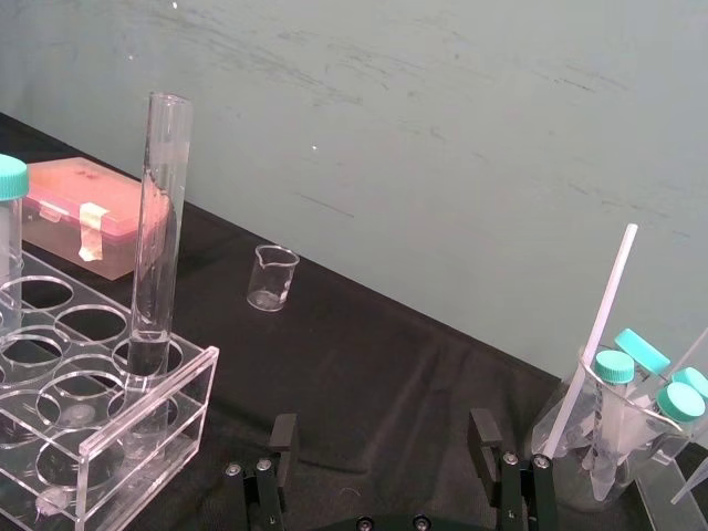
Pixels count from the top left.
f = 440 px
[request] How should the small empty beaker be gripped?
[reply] Gently, around its sides.
[request] Please estimate how far the surface at (89,172) lies from the rack at (166,381). Use millimeters.
[reply] 285
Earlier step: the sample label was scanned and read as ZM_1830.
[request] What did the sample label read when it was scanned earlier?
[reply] The sample label read ZM_1830.
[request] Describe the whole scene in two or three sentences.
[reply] Lab items sit on a black surface in front of a scuffed pale grey wall. On the left are a clear rack holding tubes and a see-through box with a reddish lid, with a small beaker standing nearby. On the right, a clear container holds several teal-capped tubes and a pale stick, and black gripper fingers show at the bottom.
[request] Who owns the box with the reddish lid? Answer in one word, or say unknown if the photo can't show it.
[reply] Unknown
[request] Distance from the tall test tube at (155,242) to the surface at (326,306)? Use millimeters.
[reply] 248
